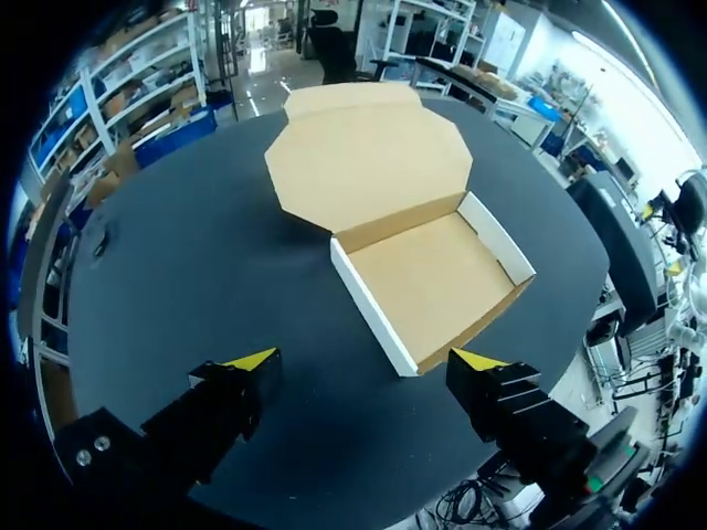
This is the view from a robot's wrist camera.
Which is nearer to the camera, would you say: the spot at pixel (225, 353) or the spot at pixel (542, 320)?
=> The spot at pixel (225, 353).
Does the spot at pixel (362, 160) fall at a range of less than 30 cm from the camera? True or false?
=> True.
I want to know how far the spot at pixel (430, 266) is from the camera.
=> 26.3 cm.
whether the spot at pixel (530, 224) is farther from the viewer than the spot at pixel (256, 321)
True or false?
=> True.
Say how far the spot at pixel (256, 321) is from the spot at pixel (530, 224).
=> 44.4 cm.
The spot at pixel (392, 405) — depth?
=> 19.0 cm.
